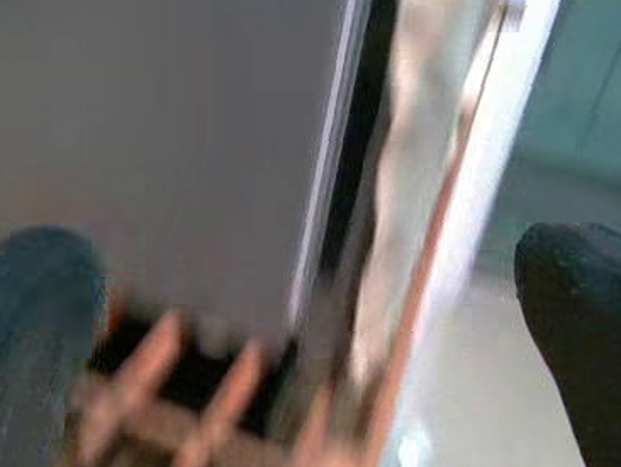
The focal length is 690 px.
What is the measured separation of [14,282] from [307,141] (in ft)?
0.683

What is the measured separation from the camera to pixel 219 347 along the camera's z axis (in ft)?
1.172

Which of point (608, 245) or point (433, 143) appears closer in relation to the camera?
point (608, 245)

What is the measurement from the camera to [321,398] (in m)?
0.338

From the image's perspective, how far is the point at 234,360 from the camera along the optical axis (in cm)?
35.7

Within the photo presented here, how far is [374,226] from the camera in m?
0.281

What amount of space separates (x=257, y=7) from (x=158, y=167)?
91mm

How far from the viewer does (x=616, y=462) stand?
83mm

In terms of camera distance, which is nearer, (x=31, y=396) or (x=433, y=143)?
(x=31, y=396)

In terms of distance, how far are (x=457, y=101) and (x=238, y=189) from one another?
3.93 inches

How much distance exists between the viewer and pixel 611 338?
8.2cm

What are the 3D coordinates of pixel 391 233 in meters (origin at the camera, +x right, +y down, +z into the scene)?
(0.033, 0.000, 0.289)

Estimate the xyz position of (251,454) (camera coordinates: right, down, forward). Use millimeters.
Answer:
(-26, 97, 308)

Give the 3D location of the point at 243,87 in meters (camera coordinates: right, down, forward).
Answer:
(-0.027, -0.058, 0.271)

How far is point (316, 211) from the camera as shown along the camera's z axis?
29.0 cm

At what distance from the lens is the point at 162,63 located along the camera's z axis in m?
0.277

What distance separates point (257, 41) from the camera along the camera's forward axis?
25.9 centimetres

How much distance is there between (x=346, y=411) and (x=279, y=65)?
16.3 cm

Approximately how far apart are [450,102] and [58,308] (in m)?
0.203

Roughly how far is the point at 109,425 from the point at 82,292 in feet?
0.800

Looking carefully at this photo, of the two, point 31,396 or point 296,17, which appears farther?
point 296,17
